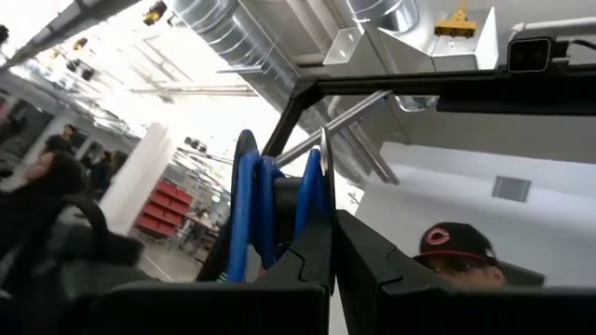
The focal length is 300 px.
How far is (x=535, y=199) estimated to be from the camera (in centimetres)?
296.6

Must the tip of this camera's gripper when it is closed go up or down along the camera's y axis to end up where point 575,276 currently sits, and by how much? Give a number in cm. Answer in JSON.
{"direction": "down", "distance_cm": 90.0}

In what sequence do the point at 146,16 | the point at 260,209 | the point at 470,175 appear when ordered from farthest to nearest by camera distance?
the point at 470,175, the point at 146,16, the point at 260,209

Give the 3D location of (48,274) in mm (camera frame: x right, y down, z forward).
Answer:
(-158, 66, 188)

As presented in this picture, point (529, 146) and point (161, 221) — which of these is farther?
point (161, 221)

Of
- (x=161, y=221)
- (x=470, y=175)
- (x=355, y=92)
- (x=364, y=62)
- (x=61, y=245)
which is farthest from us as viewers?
(x=161, y=221)

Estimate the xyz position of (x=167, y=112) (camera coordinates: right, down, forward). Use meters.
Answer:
(-2.309, -1.008, 5.225)

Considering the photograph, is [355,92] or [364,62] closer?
[355,92]

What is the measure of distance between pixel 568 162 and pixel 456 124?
1.092 meters

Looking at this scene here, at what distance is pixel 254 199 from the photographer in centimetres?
11.5

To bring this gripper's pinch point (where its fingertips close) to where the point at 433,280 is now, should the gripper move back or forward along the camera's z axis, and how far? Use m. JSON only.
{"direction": "back", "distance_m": 0.052}

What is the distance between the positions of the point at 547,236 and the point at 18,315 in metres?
3.635

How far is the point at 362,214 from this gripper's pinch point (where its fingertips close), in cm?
384.4

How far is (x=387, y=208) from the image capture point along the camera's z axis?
3.703 meters

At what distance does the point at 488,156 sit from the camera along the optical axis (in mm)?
3367

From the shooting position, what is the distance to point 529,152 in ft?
10.077

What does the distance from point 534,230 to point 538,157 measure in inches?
30.28

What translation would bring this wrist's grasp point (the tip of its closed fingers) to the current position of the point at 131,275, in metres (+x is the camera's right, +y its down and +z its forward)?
(-0.121, 0.051, 0.087)

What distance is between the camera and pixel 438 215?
3373mm

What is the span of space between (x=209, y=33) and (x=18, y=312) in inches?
103.35

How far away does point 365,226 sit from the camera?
0.284 feet

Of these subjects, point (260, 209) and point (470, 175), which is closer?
point (260, 209)

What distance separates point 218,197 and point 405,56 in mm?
4303

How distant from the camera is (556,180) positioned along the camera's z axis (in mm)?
2937

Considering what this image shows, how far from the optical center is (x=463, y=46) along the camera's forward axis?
150.3 centimetres

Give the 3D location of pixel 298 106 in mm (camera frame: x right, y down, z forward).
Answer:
(-3, -147, 697)

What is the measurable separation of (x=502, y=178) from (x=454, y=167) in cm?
48.1
